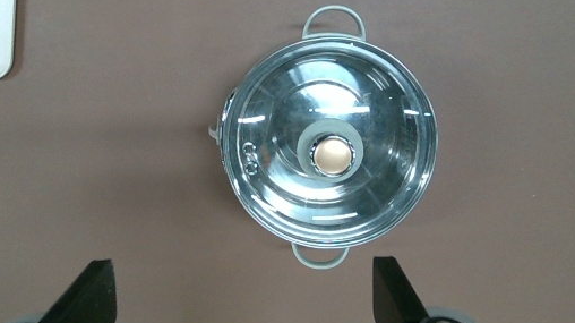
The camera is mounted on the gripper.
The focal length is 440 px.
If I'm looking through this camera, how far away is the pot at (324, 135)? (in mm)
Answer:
I'd estimate 465mm.
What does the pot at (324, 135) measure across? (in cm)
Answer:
Looks like 24.8cm.
